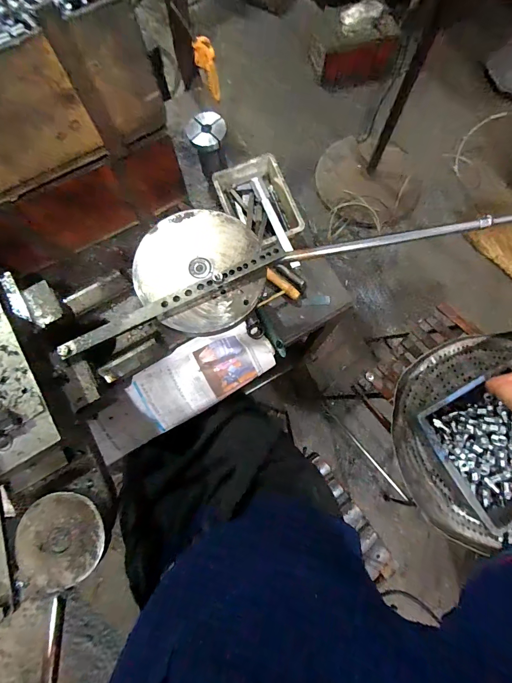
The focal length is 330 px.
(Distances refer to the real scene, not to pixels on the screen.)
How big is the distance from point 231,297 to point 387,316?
1.043 m

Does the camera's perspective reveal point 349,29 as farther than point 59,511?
Yes

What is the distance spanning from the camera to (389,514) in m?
1.177

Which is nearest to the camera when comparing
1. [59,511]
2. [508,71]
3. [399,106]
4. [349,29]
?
[59,511]

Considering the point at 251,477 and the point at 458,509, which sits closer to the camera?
the point at 251,477

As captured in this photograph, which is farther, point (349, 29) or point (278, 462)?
point (349, 29)

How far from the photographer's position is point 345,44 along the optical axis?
62.07 inches

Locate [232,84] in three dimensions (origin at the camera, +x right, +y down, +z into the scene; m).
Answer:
(-0.112, -1.242, 1.619)

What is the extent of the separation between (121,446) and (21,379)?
0.747 ft

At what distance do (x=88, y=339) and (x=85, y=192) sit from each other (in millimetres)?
291

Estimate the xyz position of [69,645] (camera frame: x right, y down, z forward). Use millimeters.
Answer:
(-618, 1008, 1109)

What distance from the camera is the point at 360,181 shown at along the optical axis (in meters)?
1.442

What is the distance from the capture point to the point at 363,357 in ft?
4.389

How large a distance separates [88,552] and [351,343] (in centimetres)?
118.8

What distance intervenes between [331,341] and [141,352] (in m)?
1.038

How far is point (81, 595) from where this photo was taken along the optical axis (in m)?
1.157

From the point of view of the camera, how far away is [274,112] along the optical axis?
1726 millimetres

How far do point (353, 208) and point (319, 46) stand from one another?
0.867 m

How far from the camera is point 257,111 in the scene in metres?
1.710

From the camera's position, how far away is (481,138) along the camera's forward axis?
1.524m

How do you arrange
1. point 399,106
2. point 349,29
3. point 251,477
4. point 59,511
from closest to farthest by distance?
point 59,511
point 251,477
point 399,106
point 349,29

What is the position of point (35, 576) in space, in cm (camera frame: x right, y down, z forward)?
(-24.4, 26.0, 37.0)

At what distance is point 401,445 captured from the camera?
0.601 meters
